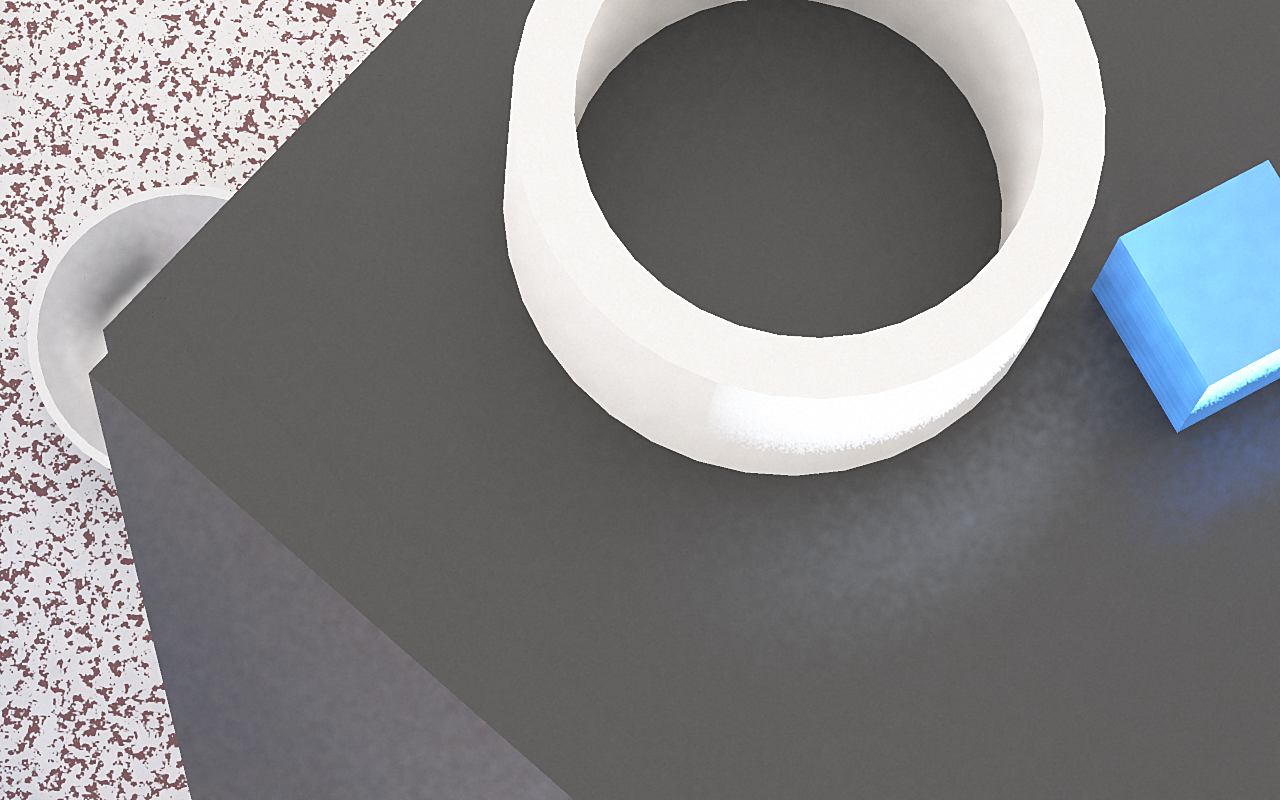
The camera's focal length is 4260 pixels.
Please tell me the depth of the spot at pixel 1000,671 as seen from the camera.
71.2 centimetres

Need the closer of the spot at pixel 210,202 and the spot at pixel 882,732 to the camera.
the spot at pixel 882,732

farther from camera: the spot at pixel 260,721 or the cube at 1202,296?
the spot at pixel 260,721

